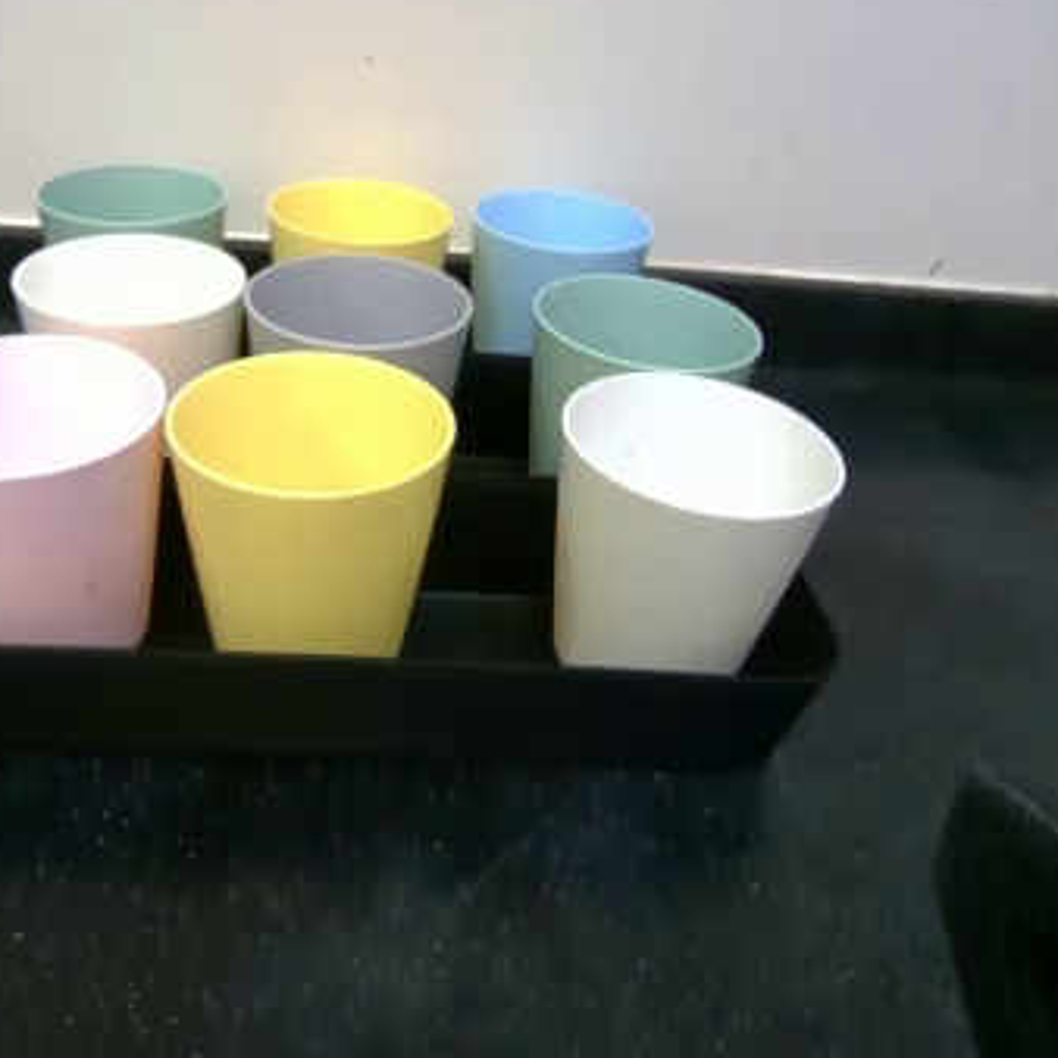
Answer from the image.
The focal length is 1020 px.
[request] Find the distance between the yellow cup located at (314, 502) and the black tray located at (364, 699).
(1) 6.1cm
(2) 11.1cm
(3) 20.0cm
[reply] 1
[request] Could a parallel gripper set to 5cm close around the yellow cup located at (314, 502)?
(1) No
(2) Yes
[reply] 1
[request] Edge to edge, how wide is the white cup located at (693, 518)?
(1) 3.3cm
(2) 6.5cm
[reply] 2
[request] Taking depth into account, what's the distance between the white cup located at (693, 518) and the pink cup located at (14, 493)?
(1) 26.7cm
(2) 16.0cm
[reply] 2
